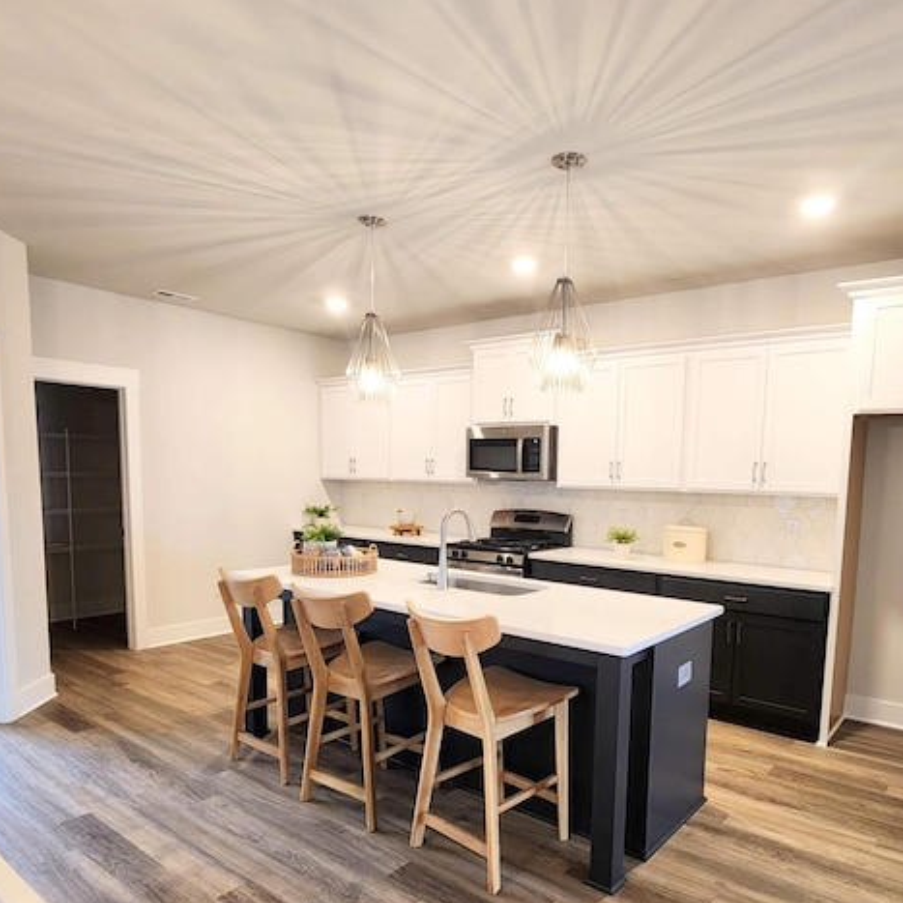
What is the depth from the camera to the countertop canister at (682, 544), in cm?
470.7
